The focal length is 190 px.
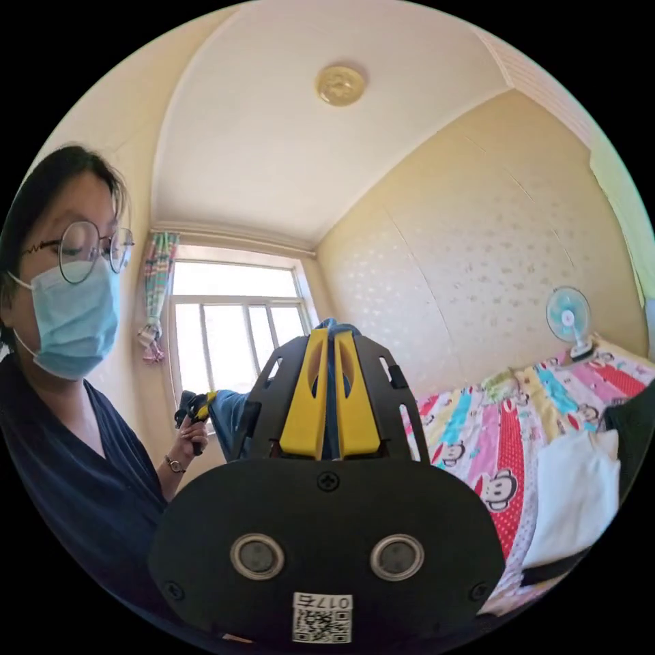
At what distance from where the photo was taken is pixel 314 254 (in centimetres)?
265.5

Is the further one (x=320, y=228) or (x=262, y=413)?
(x=320, y=228)

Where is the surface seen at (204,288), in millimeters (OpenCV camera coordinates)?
(-1335, -504, 1792)

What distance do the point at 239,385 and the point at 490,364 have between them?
2231 mm

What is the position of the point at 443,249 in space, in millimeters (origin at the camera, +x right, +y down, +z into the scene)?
(1087, -789, 1471)

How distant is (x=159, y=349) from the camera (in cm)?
120.4

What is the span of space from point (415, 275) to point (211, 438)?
2309 mm

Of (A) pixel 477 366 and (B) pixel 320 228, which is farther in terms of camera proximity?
(B) pixel 320 228

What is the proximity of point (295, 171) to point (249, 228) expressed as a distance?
2.916ft

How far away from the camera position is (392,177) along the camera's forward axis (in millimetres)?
1704

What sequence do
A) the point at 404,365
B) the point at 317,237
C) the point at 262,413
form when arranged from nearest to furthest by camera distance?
the point at 262,413
the point at 404,365
the point at 317,237

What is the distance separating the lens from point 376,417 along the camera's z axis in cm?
6.7

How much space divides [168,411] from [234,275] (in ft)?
5.388

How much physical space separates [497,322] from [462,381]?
59.5 centimetres

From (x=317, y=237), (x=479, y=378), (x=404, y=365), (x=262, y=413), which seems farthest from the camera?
(x=317, y=237)

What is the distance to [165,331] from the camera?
1314mm

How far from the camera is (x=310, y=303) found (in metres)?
2.485

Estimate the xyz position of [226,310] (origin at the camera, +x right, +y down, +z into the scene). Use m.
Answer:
(-1.081, -0.255, 1.874)

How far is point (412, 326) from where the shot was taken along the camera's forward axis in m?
1.781

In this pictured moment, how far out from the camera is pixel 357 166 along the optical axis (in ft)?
5.236

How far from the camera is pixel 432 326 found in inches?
64.20

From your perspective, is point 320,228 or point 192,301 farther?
point 320,228
